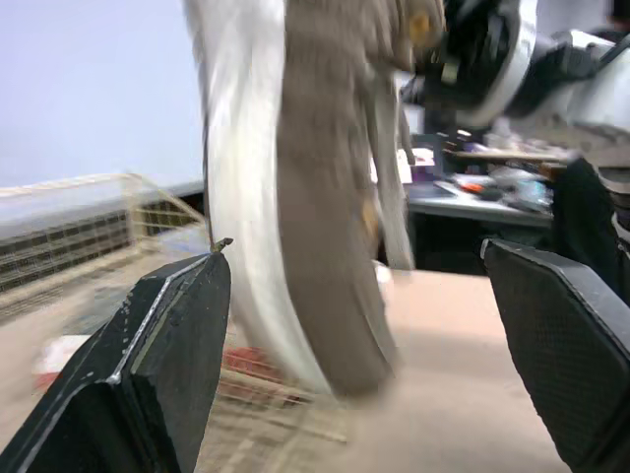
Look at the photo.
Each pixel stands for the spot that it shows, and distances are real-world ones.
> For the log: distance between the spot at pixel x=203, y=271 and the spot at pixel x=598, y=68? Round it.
0.24 meters
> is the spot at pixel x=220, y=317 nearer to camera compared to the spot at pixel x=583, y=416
no
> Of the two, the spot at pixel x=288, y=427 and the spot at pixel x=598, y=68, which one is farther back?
the spot at pixel x=288, y=427
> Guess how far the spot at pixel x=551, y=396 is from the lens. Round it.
0.07 meters
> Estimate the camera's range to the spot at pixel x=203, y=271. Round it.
0.08 meters
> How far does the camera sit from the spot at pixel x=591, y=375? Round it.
0.06 meters
